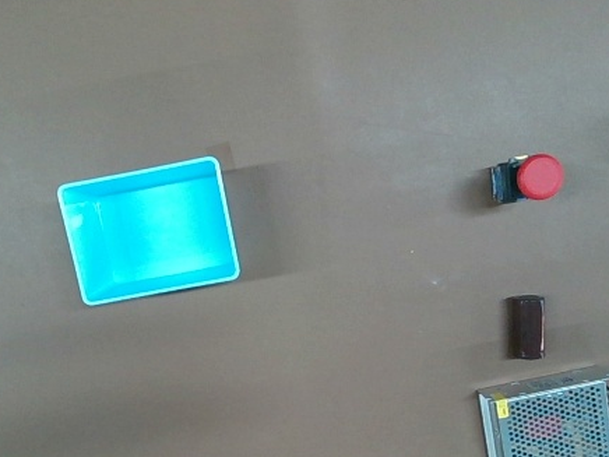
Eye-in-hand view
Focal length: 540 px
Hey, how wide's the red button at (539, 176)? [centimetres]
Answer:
4 cm.
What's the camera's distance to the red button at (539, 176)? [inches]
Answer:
18 in.
